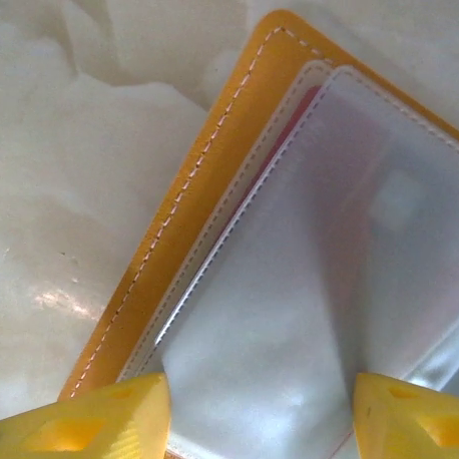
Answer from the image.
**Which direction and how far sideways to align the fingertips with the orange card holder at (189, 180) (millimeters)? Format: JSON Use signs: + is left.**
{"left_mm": 16}

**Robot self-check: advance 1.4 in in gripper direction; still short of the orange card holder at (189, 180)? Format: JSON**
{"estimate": false}

